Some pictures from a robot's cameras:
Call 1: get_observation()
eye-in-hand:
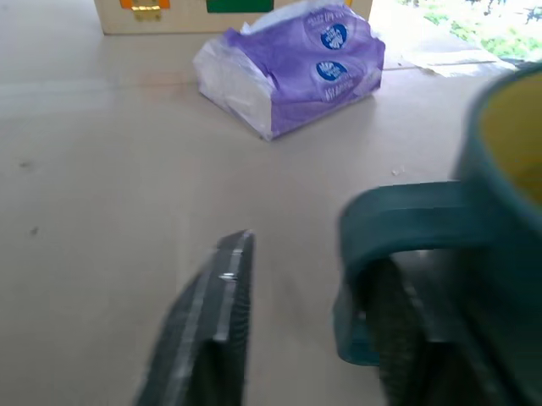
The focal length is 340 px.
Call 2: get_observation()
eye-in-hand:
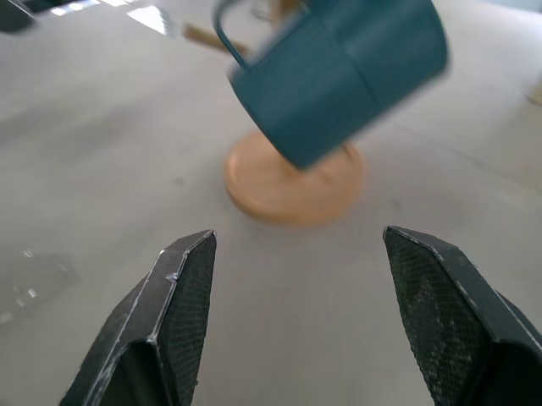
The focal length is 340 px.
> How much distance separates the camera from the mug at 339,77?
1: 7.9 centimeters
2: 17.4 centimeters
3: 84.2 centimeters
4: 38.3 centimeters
2: 17.4 centimeters
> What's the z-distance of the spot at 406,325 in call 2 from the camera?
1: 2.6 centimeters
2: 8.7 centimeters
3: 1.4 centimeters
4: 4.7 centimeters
2: 8.7 centimeters
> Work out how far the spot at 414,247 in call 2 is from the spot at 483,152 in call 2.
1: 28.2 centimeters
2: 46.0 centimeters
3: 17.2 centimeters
1: 28.2 centimeters
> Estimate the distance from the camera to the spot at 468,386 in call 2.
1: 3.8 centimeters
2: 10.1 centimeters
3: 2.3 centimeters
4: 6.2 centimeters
4: 6.2 centimeters
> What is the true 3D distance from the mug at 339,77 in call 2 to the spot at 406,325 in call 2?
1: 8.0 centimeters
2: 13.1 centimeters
2: 13.1 centimeters
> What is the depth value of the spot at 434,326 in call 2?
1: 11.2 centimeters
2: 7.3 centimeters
2: 7.3 centimeters
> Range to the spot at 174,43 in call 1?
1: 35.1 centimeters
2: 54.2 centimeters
1: 35.1 centimeters
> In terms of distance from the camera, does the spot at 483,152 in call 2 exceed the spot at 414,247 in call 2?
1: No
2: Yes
2: Yes
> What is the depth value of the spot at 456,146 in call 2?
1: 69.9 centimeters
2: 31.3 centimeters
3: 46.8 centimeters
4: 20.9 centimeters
2: 31.3 centimeters
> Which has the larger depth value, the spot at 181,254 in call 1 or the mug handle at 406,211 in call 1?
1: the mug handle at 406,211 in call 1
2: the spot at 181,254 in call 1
2: the spot at 181,254 in call 1
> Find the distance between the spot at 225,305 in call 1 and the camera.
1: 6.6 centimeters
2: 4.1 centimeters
1: 6.6 centimeters
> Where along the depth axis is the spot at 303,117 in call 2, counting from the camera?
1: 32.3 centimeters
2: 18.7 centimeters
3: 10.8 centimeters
2: 18.7 centimeters
